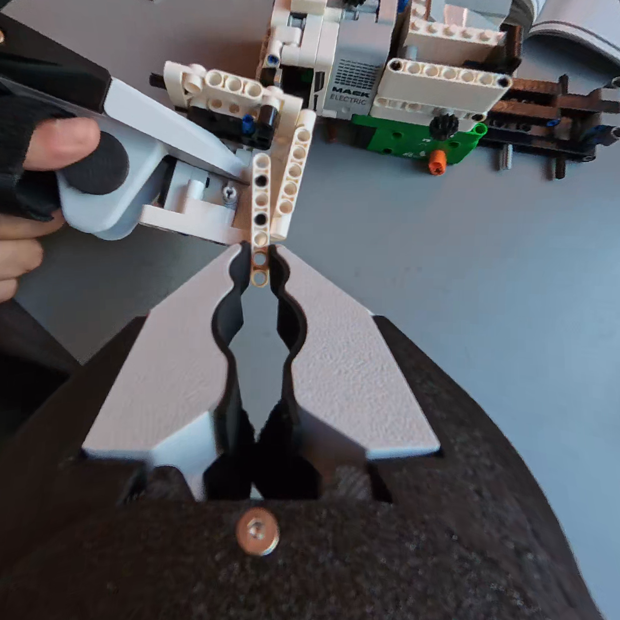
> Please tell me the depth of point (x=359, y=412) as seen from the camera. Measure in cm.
Roughly 7.4cm.
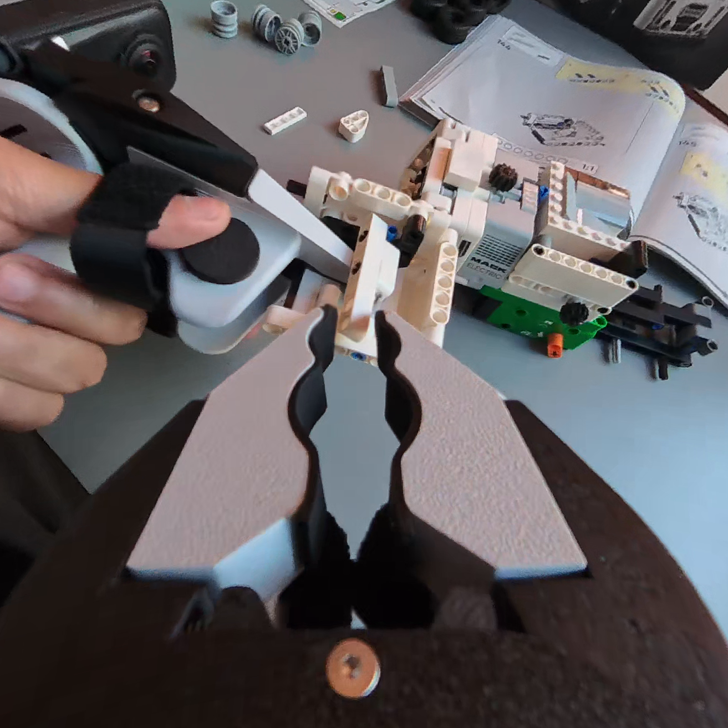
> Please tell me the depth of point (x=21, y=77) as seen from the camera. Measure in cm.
Roughly 14.1cm.
